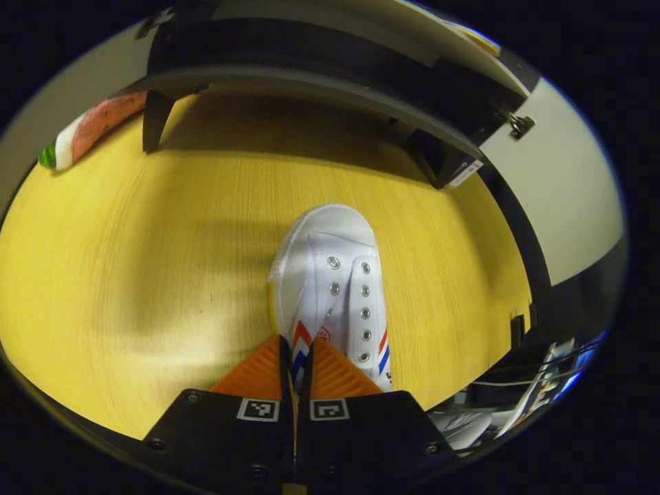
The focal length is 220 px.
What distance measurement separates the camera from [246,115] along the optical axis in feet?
0.910

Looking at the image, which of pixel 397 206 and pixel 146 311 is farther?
pixel 397 206

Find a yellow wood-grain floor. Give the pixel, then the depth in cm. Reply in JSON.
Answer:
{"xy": [146, 261], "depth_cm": 14.3}

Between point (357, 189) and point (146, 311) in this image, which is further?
point (357, 189)

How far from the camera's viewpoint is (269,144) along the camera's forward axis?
261mm

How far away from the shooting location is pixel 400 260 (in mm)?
256

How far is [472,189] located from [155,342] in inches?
26.72

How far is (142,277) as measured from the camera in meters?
0.137

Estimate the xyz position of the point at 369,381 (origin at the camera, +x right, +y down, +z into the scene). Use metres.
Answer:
(0.023, 0.078, 0.093)

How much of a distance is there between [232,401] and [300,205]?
21.1 centimetres

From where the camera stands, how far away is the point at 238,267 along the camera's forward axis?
7.00 inches

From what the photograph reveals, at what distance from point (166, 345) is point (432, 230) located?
362mm

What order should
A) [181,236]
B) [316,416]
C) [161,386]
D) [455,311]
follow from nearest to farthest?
[316,416] → [161,386] → [181,236] → [455,311]

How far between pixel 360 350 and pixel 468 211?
0.412m

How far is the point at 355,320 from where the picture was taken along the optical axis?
151mm

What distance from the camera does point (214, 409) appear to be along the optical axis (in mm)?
53

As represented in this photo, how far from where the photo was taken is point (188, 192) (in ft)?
0.614

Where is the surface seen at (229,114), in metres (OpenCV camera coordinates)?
(-0.150, -0.248, 0.266)
